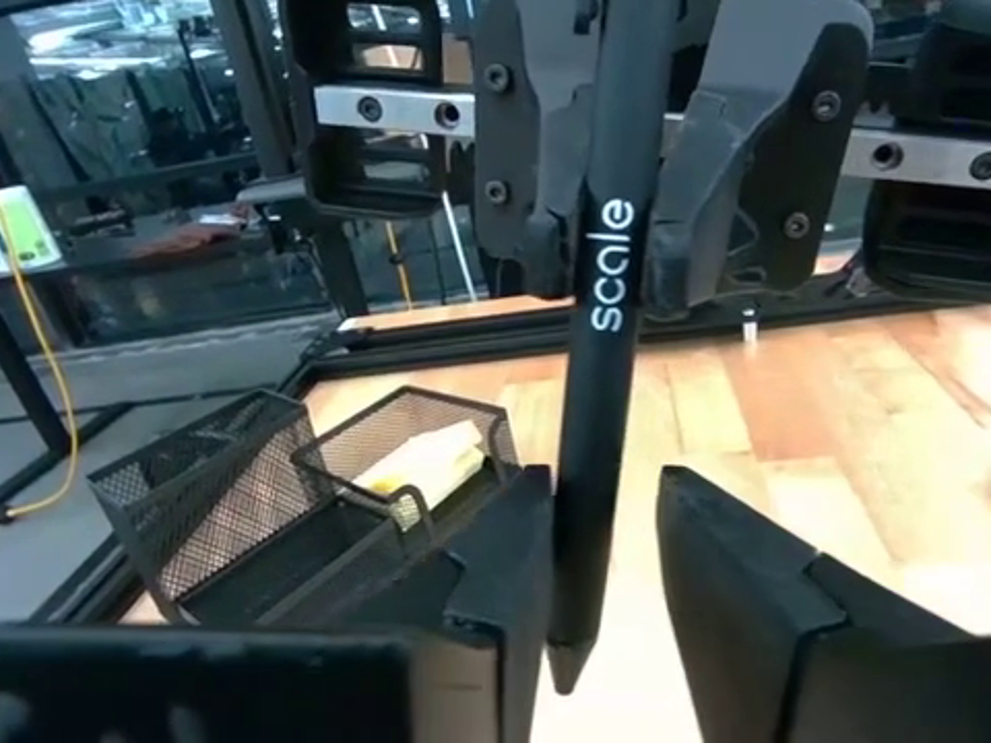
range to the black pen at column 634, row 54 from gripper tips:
6.6 centimetres
